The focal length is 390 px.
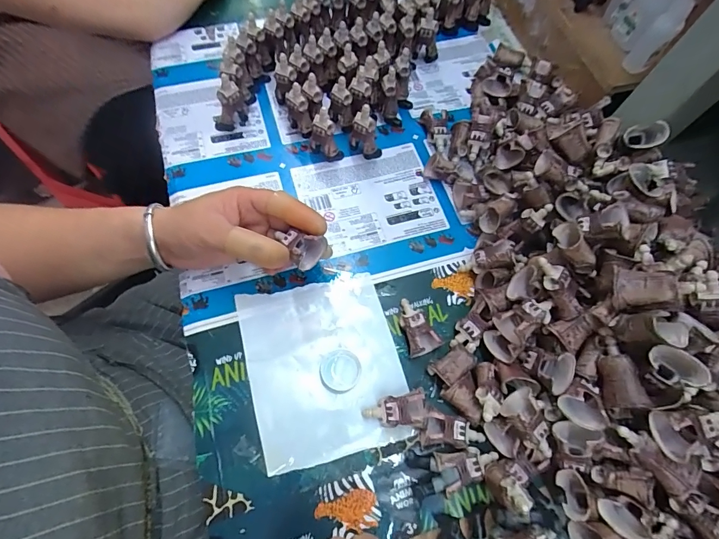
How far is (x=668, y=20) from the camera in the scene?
0.35m

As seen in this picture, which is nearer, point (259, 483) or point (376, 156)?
point (259, 483)

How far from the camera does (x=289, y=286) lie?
0.35 metres

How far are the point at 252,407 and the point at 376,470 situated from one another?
106 millimetres

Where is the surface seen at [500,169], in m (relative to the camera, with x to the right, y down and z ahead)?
(0.141, -0.100, 0.389)

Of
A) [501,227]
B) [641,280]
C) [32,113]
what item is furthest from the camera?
[32,113]

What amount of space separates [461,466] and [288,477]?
0.13 metres

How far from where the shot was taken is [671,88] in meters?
0.30

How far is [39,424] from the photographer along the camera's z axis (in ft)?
0.66

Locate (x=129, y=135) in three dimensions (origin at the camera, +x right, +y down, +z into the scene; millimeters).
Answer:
(-361, -211, 610)

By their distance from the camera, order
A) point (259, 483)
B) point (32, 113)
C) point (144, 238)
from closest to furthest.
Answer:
1. point (259, 483)
2. point (144, 238)
3. point (32, 113)

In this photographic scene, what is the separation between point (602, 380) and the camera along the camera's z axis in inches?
10.77

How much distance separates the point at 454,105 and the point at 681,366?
0.33 metres

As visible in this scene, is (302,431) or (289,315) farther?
(289,315)

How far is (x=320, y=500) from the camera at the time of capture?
28.6 centimetres

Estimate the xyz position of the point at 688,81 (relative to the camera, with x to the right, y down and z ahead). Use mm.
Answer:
(244, -140, 289)

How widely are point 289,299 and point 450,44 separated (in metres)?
0.38

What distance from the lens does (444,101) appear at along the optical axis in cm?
44.4

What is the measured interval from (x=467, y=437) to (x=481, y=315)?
0.10 metres

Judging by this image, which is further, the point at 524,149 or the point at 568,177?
the point at 524,149

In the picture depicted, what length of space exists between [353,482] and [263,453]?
0.233 ft

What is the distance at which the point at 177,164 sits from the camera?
1.289 feet

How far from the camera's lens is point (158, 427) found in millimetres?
342
